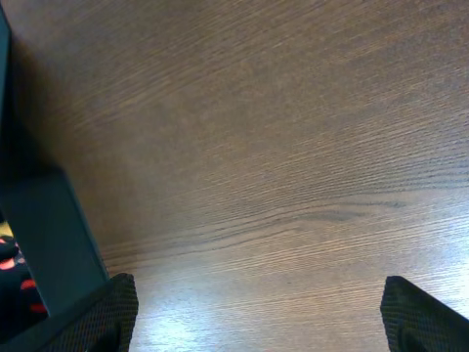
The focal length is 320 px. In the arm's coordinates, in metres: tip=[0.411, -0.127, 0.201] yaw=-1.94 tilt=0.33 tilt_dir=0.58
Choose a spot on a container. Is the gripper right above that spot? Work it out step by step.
Container: at (48, 235)
Spot straight below the gripper: (322, 162)
Gap right in the image ≈ -0.286 m
Gap up in the image ≈ -0.090 m
Image right, in the arm's axes = (cos(yaw), sin(yaw)) = (cos(-1.94), sin(-1.94)) = (-0.361, -0.933)
Image up, in the arm's axes = (-sin(yaw), cos(yaw)) = (0.933, -0.361)
Move = gap right × image right + gap up × image up = -0.286 × (-0.361, -0.933) + (-0.090) × (0.933, -0.361) = (0.019, 0.299) m
New position = tip + move = (0.411, -0.127) + (0.019, 0.299) = (0.430, 0.172) m
Distance to move = √(0.019² + 0.299²) = 0.300 m
Lined up (within 0.02 m)? 0.300 ≥ 0.02, so no
